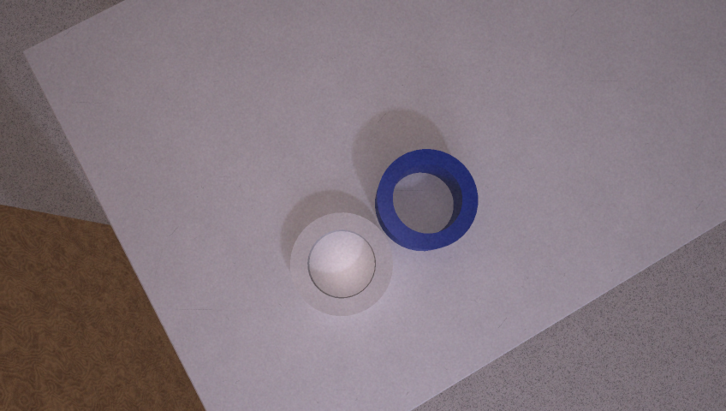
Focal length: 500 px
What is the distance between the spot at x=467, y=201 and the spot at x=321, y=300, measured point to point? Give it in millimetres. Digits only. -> 192
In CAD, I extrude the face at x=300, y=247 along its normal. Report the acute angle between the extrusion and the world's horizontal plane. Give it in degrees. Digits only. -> 90
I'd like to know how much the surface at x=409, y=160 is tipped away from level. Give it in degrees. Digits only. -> 0
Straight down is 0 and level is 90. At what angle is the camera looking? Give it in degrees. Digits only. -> 7
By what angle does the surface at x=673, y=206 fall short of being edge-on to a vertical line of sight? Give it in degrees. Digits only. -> 90
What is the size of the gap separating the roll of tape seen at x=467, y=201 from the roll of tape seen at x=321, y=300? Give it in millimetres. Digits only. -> 4
